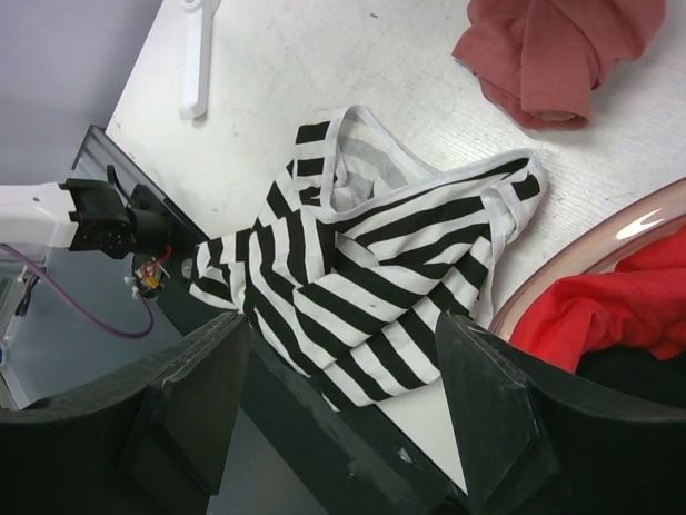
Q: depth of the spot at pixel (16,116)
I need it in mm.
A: 696 millimetres.
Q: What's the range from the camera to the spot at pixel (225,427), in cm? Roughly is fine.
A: 12 centimetres.
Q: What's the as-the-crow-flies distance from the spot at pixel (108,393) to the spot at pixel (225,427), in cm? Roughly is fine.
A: 5 centimetres.
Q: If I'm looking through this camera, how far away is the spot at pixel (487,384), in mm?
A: 95 millimetres.
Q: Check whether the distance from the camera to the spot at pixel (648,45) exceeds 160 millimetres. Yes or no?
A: Yes.
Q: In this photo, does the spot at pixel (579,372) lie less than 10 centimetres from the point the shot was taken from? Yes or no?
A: No.
